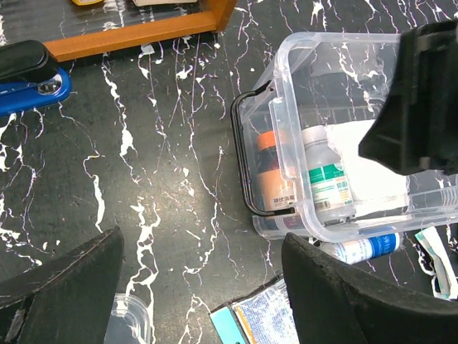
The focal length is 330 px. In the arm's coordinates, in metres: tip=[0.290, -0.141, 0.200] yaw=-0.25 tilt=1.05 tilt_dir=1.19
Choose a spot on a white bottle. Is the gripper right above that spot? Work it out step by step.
White bottle: pixel (329, 181)
Going straight down, the gripper lands at: (160, 247)
Gap right in the image ≈ 0.166 m
Gap up in the image ≈ 0.067 m
Image right, in the arm's axes = (cos(yaw), sin(yaw)) = (cos(-0.25), sin(-0.25)) = (0.969, -0.247)
Image up, in the arm's axes = (-sin(yaw), cos(yaw)) = (0.247, 0.969)
Move = gap right × image right + gap up × image up = 0.166 × (0.969, -0.247) + 0.067 × (0.247, 0.969) = (0.177, 0.024) m
Target = tip + move = (0.290, -0.141) + (0.177, 0.024) = (0.467, -0.117) m
Length of the move = √(0.177² + 0.024²) = 0.179 m
Lined up (within 0.02 m)? 0.179 ≥ 0.02, so no
